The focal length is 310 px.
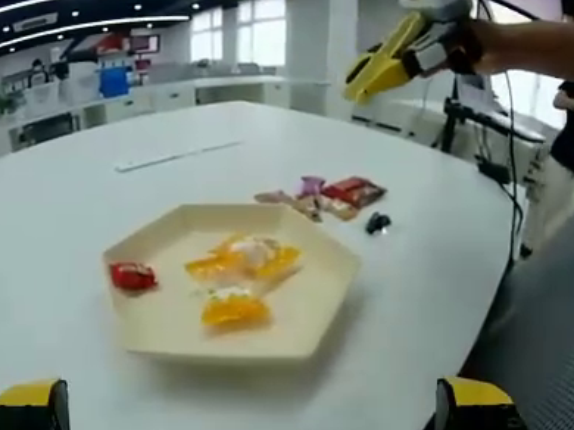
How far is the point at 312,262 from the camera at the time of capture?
294 millimetres

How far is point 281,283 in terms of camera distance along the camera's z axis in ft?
0.88

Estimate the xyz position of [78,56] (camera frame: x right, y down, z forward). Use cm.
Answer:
(-381.1, -326.1, 445.0)

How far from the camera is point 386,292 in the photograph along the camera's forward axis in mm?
278

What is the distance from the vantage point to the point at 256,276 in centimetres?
26.4

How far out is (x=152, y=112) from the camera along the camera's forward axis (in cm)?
233.5

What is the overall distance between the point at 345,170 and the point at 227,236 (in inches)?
12.52

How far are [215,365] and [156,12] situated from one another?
7106 millimetres

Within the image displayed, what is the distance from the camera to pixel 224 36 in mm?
5529

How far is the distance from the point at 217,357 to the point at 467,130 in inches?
67.82

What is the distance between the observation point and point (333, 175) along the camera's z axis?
0.54 metres

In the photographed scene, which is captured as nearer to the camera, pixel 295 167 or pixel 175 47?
pixel 295 167

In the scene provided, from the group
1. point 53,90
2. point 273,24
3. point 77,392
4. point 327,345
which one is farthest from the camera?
point 273,24

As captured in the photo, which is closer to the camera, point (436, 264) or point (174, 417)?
point (174, 417)

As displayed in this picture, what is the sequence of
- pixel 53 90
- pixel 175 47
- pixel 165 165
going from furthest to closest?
1. pixel 175 47
2. pixel 53 90
3. pixel 165 165

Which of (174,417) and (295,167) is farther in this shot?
(295,167)

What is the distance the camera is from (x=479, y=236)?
40.0 cm

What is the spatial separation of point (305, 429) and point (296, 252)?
6.50 inches

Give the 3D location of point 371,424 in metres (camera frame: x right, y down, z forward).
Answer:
(0.060, 0.130, 0.161)

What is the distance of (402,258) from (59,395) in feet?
1.09

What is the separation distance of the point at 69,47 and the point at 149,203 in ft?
22.76

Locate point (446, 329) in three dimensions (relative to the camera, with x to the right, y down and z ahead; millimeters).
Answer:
(147, 96, 240)

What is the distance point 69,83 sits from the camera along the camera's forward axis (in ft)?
5.98
